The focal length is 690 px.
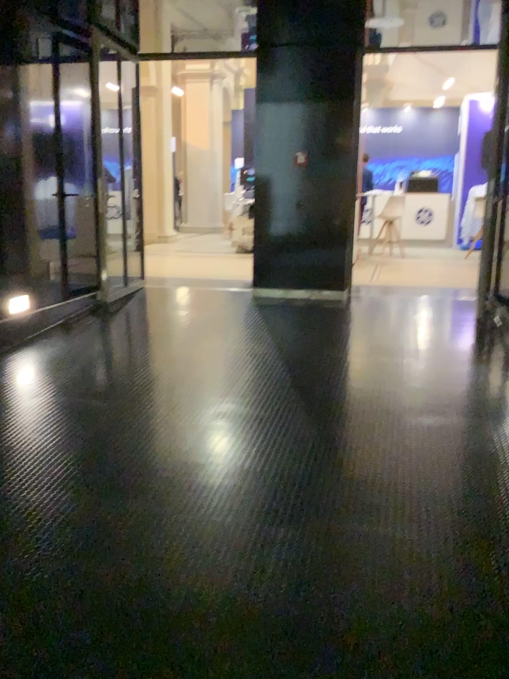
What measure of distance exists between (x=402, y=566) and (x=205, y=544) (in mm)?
784

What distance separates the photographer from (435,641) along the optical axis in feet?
7.46

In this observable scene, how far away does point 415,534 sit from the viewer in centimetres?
286

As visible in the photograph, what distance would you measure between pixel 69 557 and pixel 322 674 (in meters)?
1.09

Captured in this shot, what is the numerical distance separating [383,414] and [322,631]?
1.75 metres

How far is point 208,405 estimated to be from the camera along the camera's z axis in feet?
14.1

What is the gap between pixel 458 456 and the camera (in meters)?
3.41

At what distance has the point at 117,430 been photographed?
395 centimetres

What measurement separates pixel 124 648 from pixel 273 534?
0.84 metres

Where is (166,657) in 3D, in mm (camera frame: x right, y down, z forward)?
(-276, 999, 2164)

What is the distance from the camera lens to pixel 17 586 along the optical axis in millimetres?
2510

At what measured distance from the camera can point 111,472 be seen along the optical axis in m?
3.50

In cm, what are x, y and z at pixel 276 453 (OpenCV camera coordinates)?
(12, 61, 369)

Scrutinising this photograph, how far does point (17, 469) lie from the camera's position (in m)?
3.45

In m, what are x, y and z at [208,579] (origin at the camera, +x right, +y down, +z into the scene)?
(-0.17, 0.89, 2.56)

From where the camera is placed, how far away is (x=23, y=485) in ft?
10.8
